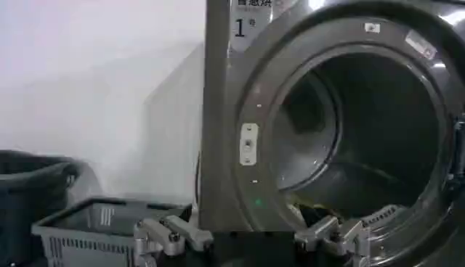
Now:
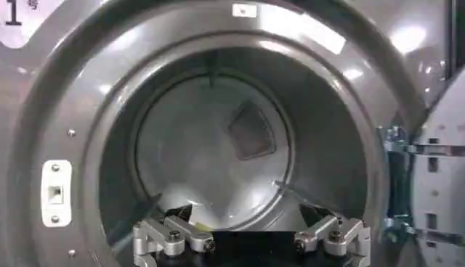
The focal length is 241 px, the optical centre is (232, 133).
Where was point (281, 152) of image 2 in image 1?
[329, 129]
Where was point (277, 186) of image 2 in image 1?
[324, 156]
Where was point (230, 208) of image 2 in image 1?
[283, 172]
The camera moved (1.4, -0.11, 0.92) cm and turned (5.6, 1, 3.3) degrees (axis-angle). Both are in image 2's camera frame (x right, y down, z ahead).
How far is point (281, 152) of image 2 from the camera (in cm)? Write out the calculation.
In image 1: (329, 129)
Lens distortion: small
Without the rotation = (329, 129) rotated by (-5.6, -1, -3.3) degrees = (325, 147)
Parallax in x = 325 - 281 = 44 px
Pixels from centre = 325 - 232 = 93 px
Depth = (focal length * move right - pixels from centre * move ahead) / parallax = (241 * 1.4 - 93 * 0.92) / 44 = (337.4 - 85.56) / 44 = 251.84 / 44 = 5.7 cm
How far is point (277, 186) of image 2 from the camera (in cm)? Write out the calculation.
In image 1: (324, 156)
Lens distortion: small
Without the rotation = (324, 156) rotated by (-5.6, -1, -3.3) degrees = (322, 175)
Parallax in x = 322 - 277 = 45 px
Pixels from centre = 322 - 232 = 90 px
Depth = (focal length * move right - pixels from centre * move ahead) / parallax = (241 * 1.4 - 90 * 0.92) / 45 = (337.4 - 82.8) / 45 = 254.6 / 45 = 5.7 cm
